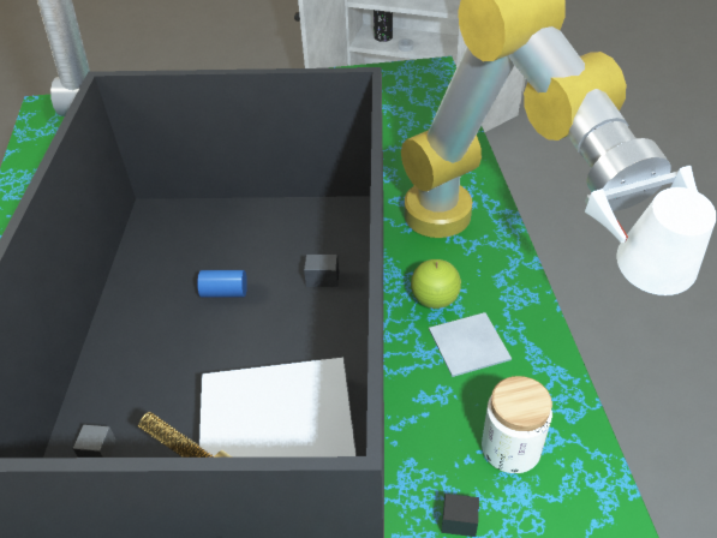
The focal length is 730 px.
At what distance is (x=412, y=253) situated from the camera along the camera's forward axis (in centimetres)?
104.6

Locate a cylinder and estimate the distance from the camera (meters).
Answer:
(222, 284), 0.971 meters

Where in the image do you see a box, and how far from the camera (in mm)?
(278, 411), 813 mm

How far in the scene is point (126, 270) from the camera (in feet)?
3.410

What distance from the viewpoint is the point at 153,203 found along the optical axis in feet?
3.741

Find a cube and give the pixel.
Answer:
[95,442]

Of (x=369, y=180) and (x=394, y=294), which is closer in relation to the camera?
(x=394, y=294)

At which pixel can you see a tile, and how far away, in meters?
(470, 344), 0.924 meters

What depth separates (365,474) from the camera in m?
0.575

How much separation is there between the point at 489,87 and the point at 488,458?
422 mm

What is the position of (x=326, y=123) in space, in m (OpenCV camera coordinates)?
(-0.046, -0.208, 1.039)

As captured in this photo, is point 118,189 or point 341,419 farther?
point 118,189

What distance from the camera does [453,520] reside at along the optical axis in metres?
0.732

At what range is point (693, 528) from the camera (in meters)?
1.465

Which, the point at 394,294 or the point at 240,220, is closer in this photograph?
the point at 394,294

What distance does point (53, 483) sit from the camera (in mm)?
594

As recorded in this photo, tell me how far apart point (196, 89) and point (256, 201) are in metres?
0.202

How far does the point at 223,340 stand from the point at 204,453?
0.729 ft

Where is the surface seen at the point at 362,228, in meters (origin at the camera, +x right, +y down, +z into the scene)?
(0.005, -0.060, 1.083)

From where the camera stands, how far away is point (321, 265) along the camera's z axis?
0.982 meters

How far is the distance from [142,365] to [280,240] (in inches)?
10.71
